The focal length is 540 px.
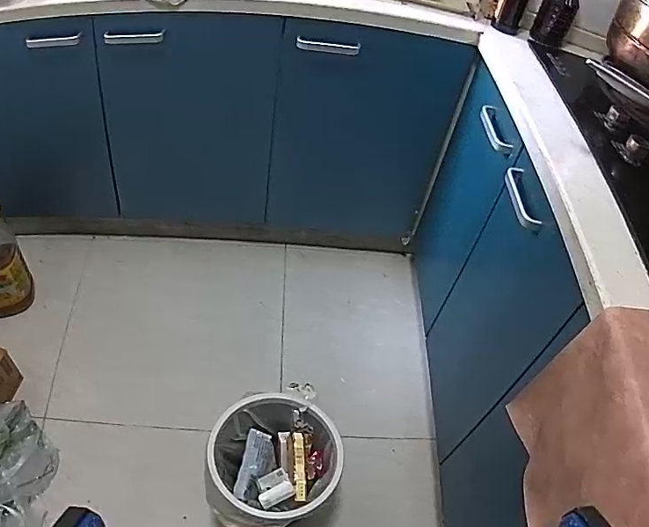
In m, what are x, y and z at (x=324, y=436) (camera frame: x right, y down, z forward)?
(-0.001, 0.323, 0.974)

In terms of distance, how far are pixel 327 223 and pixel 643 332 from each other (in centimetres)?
102.3

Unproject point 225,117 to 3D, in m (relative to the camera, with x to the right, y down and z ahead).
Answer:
(-0.226, -0.342, 1.209)

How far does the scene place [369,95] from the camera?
116.8cm

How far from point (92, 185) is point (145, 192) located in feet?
0.483

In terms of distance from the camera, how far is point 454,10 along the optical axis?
3.559ft

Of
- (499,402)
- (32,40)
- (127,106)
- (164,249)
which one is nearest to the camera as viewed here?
(499,402)

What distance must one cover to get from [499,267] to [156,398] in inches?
32.78

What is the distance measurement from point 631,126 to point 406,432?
85.7 centimetres

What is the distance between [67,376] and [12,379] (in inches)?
5.65

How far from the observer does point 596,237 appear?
64.9cm

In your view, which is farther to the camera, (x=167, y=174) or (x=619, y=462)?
(x=167, y=174)

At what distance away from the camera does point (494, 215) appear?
0.962 meters

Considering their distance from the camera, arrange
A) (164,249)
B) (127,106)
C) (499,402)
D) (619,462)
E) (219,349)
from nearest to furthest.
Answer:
(619,462)
(499,402)
(127,106)
(219,349)
(164,249)

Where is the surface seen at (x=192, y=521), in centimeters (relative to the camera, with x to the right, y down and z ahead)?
(-29.0, 54.5, 104.2)

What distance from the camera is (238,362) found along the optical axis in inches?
51.71

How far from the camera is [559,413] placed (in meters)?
0.613

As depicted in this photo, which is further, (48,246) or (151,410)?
(48,246)

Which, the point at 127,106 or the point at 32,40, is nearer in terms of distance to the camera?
the point at 32,40

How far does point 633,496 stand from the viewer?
0.454 meters

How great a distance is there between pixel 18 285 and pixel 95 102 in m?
0.519

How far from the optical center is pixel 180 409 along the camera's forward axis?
121.0 centimetres

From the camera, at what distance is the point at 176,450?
3.746 ft
